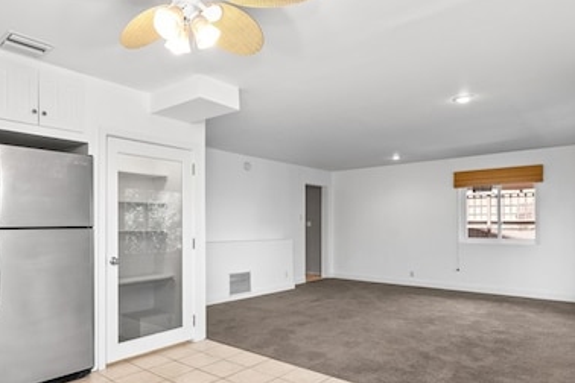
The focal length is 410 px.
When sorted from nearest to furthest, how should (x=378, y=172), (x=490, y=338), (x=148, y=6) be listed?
(x=148, y=6) → (x=490, y=338) → (x=378, y=172)

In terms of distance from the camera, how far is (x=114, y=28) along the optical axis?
2.34m

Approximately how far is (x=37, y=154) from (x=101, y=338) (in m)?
1.45

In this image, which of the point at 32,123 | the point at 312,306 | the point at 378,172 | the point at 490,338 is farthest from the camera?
the point at 378,172

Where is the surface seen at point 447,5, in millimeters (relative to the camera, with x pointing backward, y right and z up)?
(-2344, 818, 965)

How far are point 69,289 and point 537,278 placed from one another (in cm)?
651

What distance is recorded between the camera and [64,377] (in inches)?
104

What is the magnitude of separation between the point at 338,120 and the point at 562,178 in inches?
153

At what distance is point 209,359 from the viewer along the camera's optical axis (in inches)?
129

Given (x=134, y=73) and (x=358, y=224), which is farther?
(x=358, y=224)

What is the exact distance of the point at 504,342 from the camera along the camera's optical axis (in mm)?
4065

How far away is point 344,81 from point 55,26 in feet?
6.91

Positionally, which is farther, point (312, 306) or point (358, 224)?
point (358, 224)

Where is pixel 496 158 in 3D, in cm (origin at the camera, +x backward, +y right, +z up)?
(-691, 322, 47)

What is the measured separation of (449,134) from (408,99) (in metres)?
1.72

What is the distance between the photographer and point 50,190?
8.62 ft

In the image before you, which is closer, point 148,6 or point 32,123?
point 148,6

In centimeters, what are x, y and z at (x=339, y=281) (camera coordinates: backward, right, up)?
(-781, 95, -175)

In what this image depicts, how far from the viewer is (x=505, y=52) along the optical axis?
3.01 meters

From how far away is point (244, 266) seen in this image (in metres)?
6.20

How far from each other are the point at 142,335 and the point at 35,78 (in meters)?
2.17

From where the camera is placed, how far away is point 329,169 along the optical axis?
8.30 metres

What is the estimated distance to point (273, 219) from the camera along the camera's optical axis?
7.05 meters
